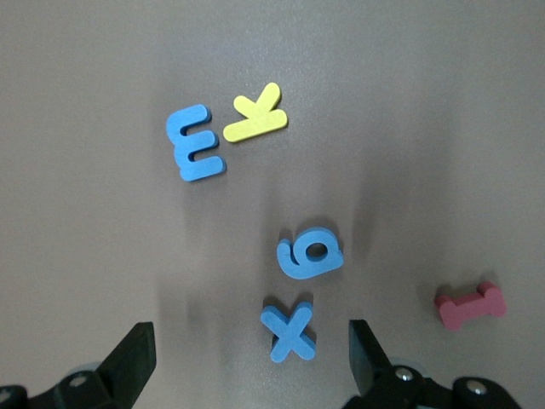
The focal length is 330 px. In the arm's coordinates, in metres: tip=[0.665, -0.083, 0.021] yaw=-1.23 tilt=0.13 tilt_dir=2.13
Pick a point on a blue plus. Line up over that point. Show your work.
Blue plus: at (288, 330)
Spot straight below the gripper: (260, 305)
Gap right in the image ≈ 0.016 m
Gap up in the image ≈ -0.011 m
Image right, in the arm's axes = (cos(yaw), sin(yaw)) = (cos(-1.23), sin(-1.23)) = (0.334, -0.942)
Image up, in the arm's axes = (-sin(yaw), cos(yaw)) = (0.942, 0.334)
Move = gap right × image right + gap up × image up = 0.016 × (0.334, -0.942) + (-0.011) × (0.942, 0.334) = (-0.005, -0.019) m
Target = tip + move = (0.665, -0.083) + (-0.005, -0.019) = (0.660, -0.102) m
Length of the move = √((-0.005)² + (-0.019)²) = 0.01965 m
Lined up already (within 0.02 m)? 0.01965 < 0.02, so yes
